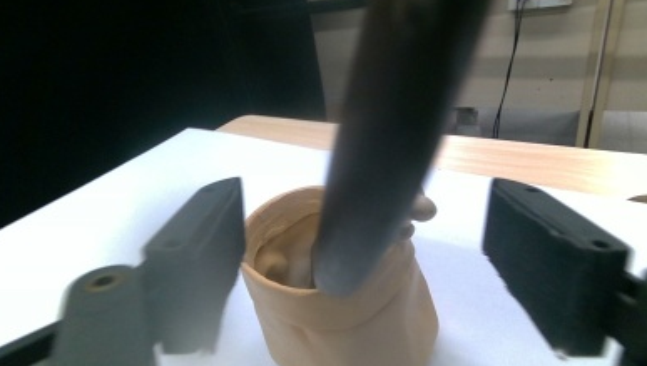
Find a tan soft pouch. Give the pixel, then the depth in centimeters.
(x=338, y=330), 13.1 cm

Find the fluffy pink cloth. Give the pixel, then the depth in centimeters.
no fluffy pink cloth visible

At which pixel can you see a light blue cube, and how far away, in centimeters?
not in this picture

